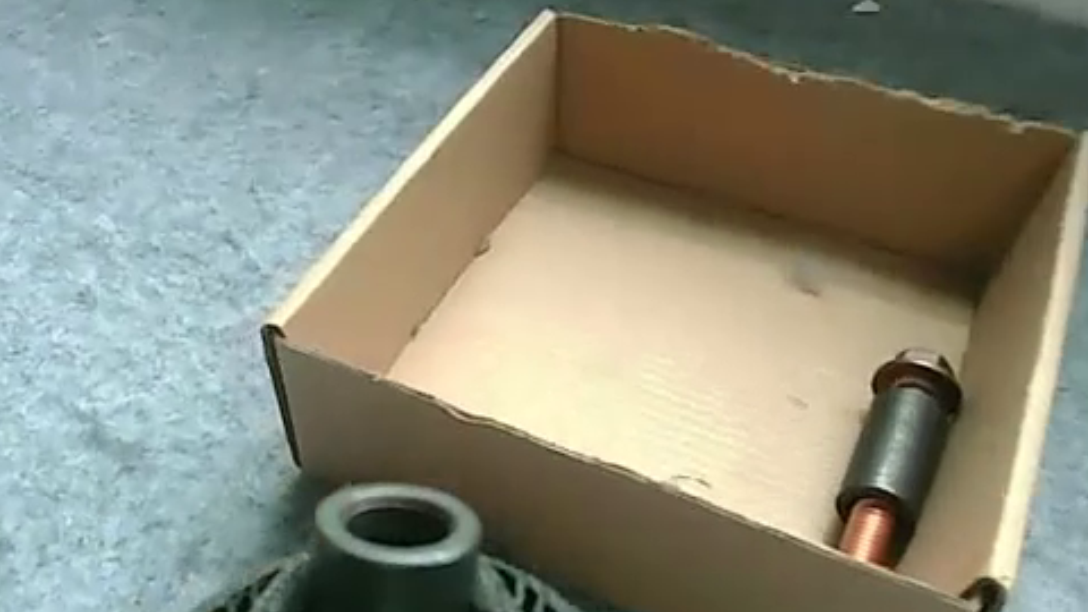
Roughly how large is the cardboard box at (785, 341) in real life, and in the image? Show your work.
Actual size ~ 15.3 cm
Opposite edges: (400, 172), (1039, 453)
Apparent size = sqrt((1039 - 400)**2 + (453 - 172)**2) = 698 px
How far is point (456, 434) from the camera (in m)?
0.210
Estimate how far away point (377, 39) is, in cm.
40.4
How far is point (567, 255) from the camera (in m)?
0.307
